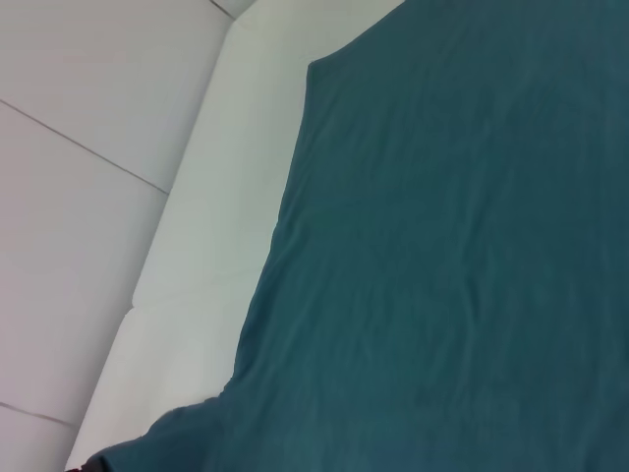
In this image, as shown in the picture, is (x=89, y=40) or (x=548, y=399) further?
(x=89, y=40)

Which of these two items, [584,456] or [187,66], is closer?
[584,456]

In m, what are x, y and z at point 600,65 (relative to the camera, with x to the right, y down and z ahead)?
(0.191, -0.118, 0.412)

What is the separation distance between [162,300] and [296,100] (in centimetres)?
32.3

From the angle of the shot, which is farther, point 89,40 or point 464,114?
point 89,40

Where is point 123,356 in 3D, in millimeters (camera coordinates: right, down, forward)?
(-272, 163, 825)

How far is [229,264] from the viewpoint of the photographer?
707 millimetres

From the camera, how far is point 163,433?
539 mm

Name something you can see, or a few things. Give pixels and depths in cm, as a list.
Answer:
- shirt [462,247]: 43.3 cm

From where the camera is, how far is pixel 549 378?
0.34 m

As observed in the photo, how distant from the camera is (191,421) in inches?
21.89

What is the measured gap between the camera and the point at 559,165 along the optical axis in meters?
0.40

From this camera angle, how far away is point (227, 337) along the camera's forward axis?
2.080 feet

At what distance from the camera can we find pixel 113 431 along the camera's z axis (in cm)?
74.5

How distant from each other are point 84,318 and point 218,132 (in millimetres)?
346

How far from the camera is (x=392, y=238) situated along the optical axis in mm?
498

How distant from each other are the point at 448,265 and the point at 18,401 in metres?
0.66

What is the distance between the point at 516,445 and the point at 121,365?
2.024ft
